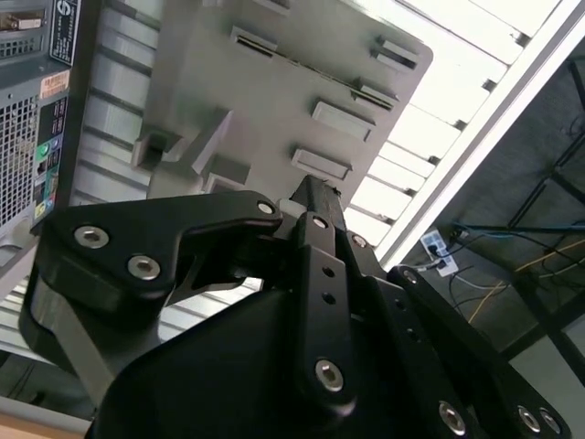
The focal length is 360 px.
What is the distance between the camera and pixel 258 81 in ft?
1.03

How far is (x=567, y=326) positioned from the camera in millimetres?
1160

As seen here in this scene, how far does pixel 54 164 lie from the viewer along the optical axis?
1.124 ft

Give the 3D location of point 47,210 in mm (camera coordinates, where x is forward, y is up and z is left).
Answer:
(367, 6, 250)

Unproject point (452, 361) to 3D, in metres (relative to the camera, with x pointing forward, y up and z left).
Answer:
(0.101, -0.041, -0.045)

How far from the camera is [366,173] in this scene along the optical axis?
36.5cm

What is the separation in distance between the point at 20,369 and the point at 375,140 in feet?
7.19

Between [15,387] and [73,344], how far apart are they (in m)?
2.34

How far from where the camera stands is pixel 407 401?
0.232 feet

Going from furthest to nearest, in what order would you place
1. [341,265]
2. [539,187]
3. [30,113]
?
[539,187] > [30,113] > [341,265]

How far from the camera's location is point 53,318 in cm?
7.6

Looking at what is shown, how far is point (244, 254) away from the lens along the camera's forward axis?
11.1 centimetres

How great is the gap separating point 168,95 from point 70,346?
29.4 centimetres

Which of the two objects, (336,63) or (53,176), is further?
(53,176)

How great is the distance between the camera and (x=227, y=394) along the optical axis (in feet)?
0.20

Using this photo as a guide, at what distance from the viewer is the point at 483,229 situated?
125.7 cm

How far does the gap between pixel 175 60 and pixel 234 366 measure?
0.30 m

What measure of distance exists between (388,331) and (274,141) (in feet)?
0.91

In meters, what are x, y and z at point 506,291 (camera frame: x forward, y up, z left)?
(1.470, -0.305, -0.883)

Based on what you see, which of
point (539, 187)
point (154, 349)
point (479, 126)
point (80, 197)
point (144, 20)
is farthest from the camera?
point (539, 187)

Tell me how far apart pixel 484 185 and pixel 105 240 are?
1388 mm

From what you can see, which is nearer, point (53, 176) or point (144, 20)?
point (144, 20)

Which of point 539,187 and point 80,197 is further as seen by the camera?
point 539,187
